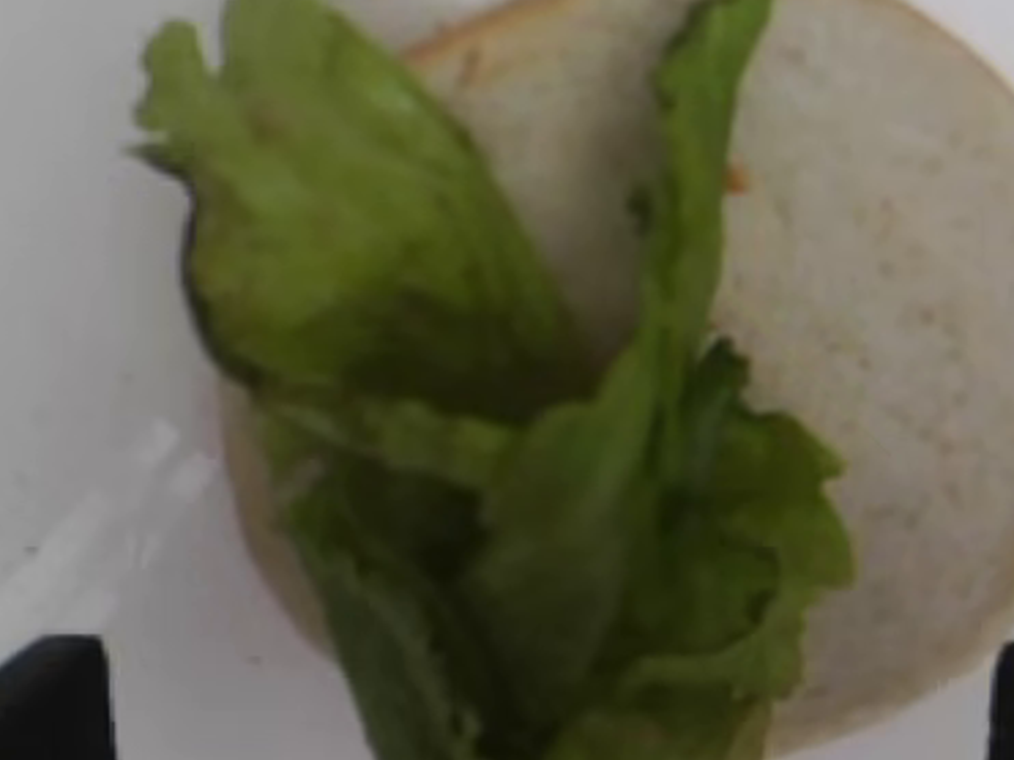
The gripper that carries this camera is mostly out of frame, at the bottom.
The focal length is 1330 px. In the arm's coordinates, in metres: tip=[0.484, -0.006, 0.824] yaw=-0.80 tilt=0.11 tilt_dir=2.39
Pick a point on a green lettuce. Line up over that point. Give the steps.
Green lettuce: pixel (496, 501)
Where the gripper would land: (558, 706)
Error right in the picture ≈ -0.006 m
Error up in the picture ≈ 0.021 m
Picture right, in the arm's axes = (cos(yaw), sin(yaw)) = (cos(-0.80), sin(-0.80)) = (0.697, -0.717)
Picture up, in the arm's axes = (-sin(yaw), cos(yaw)) = (0.717, 0.697)
Move = error right × picture right + error up × picture up = -0.006 × (0.697, -0.717) + 0.021 × (0.717, 0.697) = (0.011, 0.019) m
Target = tip + move = (0.484, -0.006) + (0.011, 0.019) = (0.495, 0.013) m
Length of the move = √(0.011² + 0.019²) = 0.022 m
Lined up to begin with (within 0.02 m)? 0.022 ≥ 0.02, so no
